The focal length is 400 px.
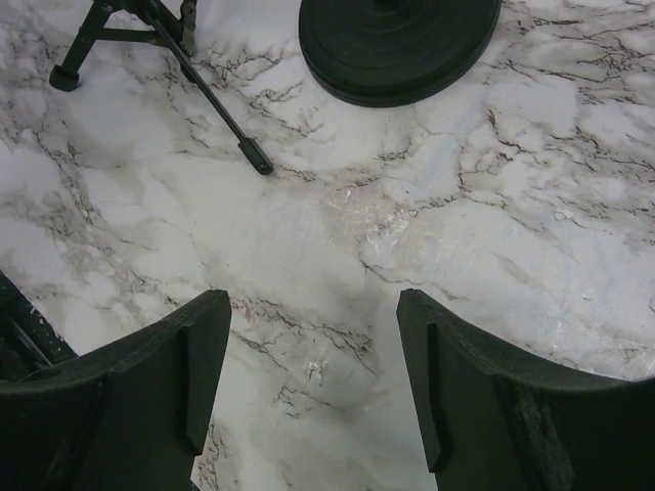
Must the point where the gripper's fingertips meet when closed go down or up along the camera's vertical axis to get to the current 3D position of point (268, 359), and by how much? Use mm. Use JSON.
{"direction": "down", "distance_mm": 39}

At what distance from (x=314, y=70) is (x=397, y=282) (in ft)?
0.416

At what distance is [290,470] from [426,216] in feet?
0.466

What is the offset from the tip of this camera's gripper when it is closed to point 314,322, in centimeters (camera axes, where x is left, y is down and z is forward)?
(0.2, 1.9, 5.8)

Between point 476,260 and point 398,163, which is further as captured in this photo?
point 398,163

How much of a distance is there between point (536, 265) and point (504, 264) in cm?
1.4

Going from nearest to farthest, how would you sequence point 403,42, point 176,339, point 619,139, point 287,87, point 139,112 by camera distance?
point 176,339 < point 619,139 < point 403,42 < point 287,87 < point 139,112

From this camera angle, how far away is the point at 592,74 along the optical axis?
187mm

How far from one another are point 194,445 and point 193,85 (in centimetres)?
22.9

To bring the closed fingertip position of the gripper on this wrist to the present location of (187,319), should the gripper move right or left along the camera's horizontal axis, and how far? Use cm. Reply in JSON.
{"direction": "left", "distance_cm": 3.3}

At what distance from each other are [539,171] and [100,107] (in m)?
0.289

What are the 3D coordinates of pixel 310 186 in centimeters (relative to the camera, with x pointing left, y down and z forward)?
(1.1, -3.4, 22.2)

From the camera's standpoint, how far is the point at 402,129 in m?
0.212

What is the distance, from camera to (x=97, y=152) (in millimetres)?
279

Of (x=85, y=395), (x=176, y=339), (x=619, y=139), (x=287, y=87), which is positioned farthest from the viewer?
(x=287, y=87)

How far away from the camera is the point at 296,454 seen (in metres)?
0.197

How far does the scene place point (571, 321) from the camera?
171 mm

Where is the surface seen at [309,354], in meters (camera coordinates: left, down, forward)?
(0.011, 0.054, 0.205)

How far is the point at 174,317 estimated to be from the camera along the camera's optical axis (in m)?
0.113

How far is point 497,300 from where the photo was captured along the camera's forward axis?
18.2 centimetres

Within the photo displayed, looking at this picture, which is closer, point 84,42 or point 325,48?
point 325,48

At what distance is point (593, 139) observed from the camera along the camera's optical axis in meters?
0.182

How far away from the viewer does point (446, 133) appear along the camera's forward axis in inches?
8.03

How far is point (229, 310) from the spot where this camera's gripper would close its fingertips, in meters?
0.032

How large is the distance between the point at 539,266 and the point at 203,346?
147mm

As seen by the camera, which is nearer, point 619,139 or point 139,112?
point 619,139

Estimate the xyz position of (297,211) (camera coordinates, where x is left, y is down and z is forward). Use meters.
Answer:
(0.018, -0.020, 0.222)
